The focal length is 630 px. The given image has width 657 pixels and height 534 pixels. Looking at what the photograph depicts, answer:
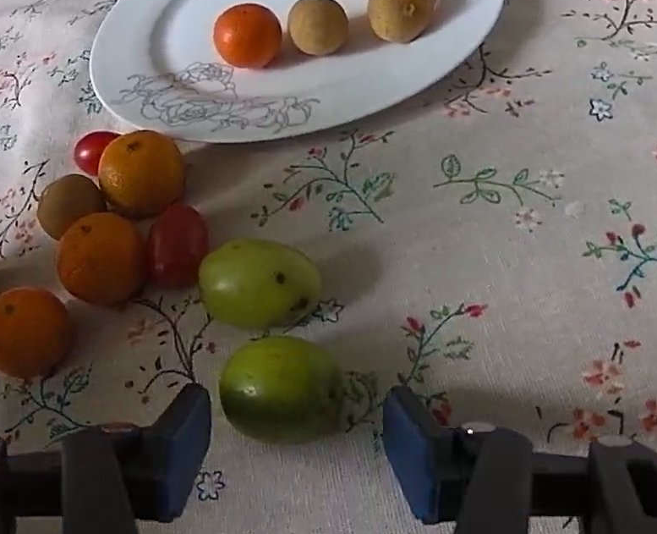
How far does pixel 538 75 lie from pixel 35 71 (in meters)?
0.265

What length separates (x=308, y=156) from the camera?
231 mm

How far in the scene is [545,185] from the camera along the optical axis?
206 millimetres

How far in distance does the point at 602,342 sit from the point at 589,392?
0.016 metres

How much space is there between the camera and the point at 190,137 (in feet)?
0.769

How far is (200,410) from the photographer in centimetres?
12.5

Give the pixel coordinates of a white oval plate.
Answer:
(200, 20)

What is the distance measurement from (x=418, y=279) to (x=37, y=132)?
203 mm

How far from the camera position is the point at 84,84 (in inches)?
11.72

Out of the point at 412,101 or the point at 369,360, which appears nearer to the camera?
the point at 369,360

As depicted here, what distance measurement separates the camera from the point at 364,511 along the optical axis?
15.7 cm

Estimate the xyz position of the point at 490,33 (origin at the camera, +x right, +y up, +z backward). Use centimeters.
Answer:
(7.3, 10.3, -25.9)

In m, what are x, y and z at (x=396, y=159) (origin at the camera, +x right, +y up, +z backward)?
(0.025, 0.039, -0.224)

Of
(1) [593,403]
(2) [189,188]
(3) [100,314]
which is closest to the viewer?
(1) [593,403]

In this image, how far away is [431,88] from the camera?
0.245m

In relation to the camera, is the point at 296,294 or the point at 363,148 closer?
the point at 296,294

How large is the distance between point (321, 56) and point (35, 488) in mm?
224

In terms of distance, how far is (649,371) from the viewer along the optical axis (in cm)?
16.1
